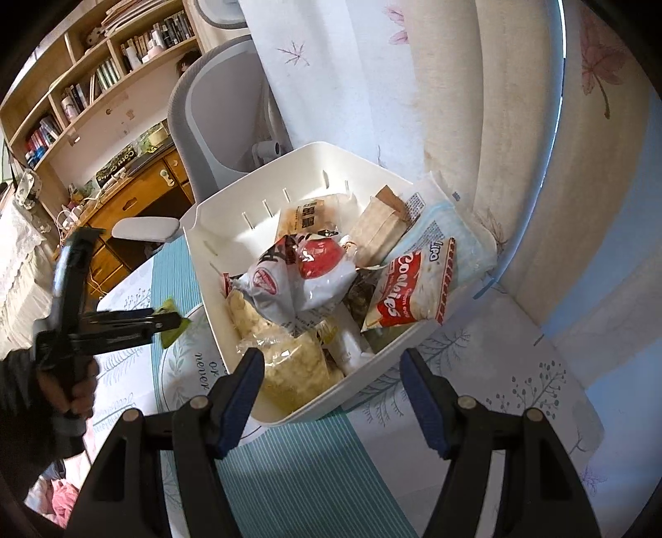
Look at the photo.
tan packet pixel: (379, 228)
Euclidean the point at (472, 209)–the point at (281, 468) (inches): 12.8
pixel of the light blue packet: (447, 231)
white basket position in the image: (232, 215)
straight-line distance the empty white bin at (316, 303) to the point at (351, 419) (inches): not found
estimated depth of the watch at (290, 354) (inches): not in frame
